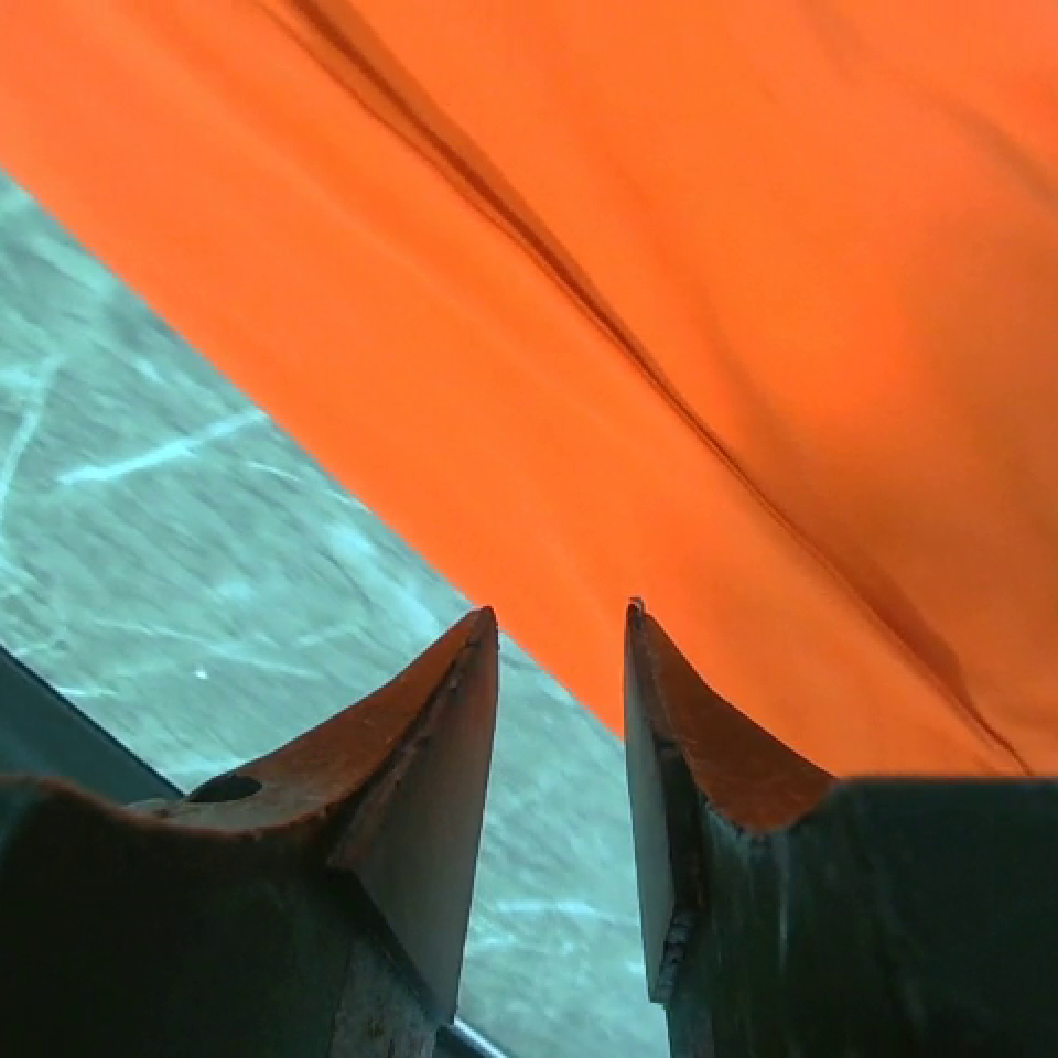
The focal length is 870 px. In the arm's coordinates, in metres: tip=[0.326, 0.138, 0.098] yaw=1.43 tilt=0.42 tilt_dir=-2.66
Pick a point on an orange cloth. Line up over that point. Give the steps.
Orange cloth: at (827, 329)
Going straight down, the gripper lands at: (654, 433)
Error right in the picture ≈ 0.039 m
Error up in the picture ≈ 0.030 m
Picture right, in the arm's axes = (cos(yaw), sin(yaw)) = (cos(1.43), sin(1.43)) = (0.140, 0.990)
Picture up, in the arm's axes = (-sin(yaw), cos(yaw)) = (-0.990, 0.140)
Move = error right · picture right + error up · picture up = 0.039 · (0.140, 0.990) + 0.030 · (-0.990, 0.140) = (-0.024, 0.043) m
New position = tip + move = (0.326, 0.138) + (-0.024, 0.043) = (0.302, 0.181) m
Length of the move = √((-0.024)² + 0.043²) = 0.049 m
Lined up before moving (within 0.02 m)? 0.049 ≥ 0.02, so no
